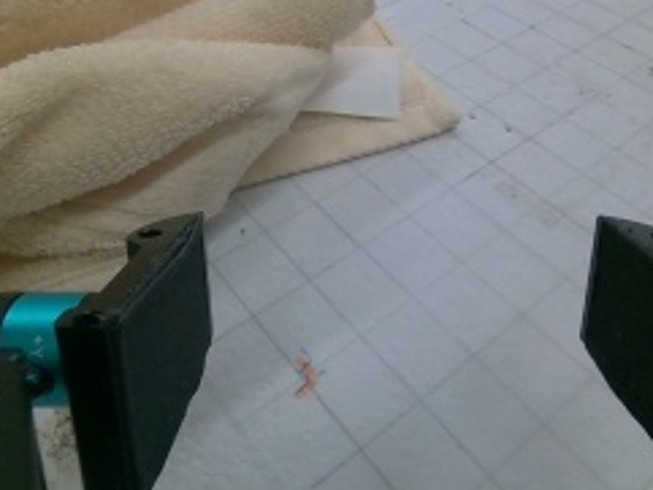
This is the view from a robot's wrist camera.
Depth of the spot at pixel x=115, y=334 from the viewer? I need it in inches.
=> 2.8
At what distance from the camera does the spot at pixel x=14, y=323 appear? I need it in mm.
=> 80
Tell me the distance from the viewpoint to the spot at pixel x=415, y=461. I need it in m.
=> 0.142
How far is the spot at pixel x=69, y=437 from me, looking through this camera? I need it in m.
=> 0.144
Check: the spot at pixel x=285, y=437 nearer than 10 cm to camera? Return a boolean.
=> false
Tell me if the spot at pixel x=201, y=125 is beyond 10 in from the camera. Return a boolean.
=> false
